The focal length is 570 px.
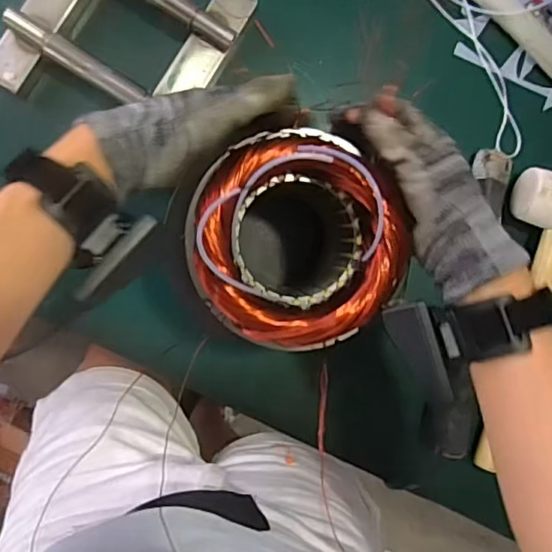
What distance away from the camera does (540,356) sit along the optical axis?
0.34 metres

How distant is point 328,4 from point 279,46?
0.215ft

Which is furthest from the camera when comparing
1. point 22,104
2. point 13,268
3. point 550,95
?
point 550,95

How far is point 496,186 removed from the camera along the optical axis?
0.55 meters

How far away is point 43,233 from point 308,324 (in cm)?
18.1

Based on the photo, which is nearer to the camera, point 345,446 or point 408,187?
point 408,187

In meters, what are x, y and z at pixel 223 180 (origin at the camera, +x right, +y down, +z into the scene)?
(-0.035, -0.063, 0.370)

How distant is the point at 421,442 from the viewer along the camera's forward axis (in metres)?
0.59

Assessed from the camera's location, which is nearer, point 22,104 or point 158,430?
point 22,104

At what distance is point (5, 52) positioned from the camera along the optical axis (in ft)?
1.60

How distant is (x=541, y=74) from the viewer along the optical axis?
57.7 centimetres

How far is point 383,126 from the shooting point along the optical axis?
38.7cm

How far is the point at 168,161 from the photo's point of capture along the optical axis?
340 mm

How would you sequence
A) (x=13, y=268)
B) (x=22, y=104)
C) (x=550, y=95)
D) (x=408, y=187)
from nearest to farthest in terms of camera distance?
1. (x=13, y=268)
2. (x=408, y=187)
3. (x=22, y=104)
4. (x=550, y=95)

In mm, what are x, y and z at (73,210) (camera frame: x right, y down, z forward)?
(-111, -36, 308)

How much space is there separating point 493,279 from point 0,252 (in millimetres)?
278

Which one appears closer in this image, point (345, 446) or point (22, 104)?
point (22, 104)

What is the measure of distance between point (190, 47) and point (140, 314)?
0.867 ft

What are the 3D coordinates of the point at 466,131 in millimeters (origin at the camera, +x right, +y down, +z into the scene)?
(193, -147, 580)

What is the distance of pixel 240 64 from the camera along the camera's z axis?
1.795 ft

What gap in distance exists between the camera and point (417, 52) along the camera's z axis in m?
0.57

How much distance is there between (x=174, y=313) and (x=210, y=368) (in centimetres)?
6.8

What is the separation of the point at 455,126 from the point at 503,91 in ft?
0.19
